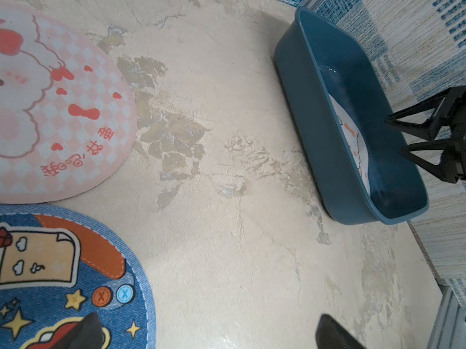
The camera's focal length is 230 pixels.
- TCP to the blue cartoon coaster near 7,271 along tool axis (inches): 1.9
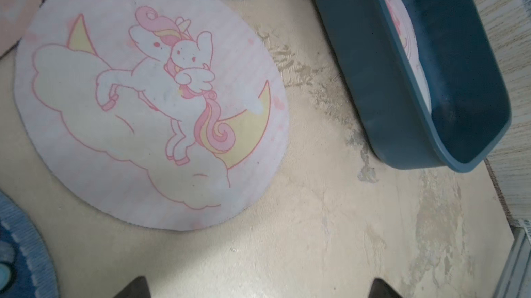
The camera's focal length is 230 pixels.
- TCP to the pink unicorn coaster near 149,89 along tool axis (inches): 3.7
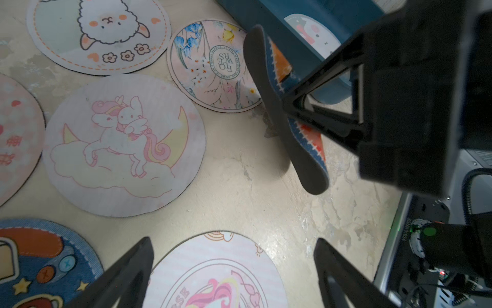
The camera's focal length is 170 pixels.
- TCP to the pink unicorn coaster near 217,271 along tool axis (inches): 2.2
